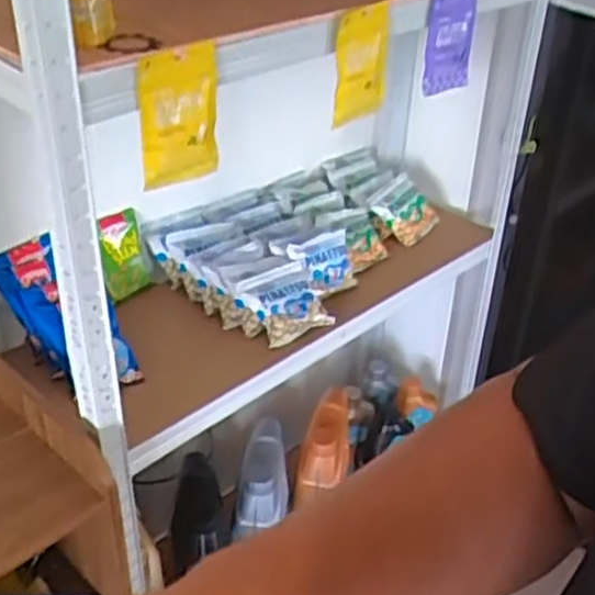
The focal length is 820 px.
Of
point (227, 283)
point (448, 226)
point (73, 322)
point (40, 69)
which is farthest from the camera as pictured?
point (448, 226)

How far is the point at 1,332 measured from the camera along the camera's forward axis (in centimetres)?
121.3

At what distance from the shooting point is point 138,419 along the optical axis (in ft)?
5.19

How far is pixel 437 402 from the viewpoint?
1887 mm

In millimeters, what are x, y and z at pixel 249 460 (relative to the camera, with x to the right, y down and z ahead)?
(-99, 341, 1716)

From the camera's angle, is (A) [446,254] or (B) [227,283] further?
(A) [446,254]

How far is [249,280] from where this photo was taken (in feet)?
4.68

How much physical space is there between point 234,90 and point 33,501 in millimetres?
536

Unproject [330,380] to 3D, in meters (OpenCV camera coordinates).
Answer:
(0.070, 0.173, 1.706)

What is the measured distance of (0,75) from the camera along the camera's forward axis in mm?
838

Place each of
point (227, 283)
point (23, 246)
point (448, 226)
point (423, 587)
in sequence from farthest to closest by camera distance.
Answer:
point (448, 226)
point (227, 283)
point (23, 246)
point (423, 587)

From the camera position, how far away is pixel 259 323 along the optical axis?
1513 millimetres

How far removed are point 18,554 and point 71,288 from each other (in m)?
0.29

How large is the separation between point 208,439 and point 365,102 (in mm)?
821

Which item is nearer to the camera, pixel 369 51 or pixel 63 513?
pixel 63 513

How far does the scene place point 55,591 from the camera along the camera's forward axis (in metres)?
1.15

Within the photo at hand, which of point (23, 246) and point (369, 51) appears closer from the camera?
point (369, 51)

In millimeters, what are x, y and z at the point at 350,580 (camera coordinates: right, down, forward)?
(21, 111, 321)

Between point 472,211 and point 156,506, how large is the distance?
2.822ft

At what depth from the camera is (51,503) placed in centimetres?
94.4

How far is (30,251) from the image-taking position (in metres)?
1.19

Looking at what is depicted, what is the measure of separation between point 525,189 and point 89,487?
103.1 centimetres

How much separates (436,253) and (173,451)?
64.7 centimetres
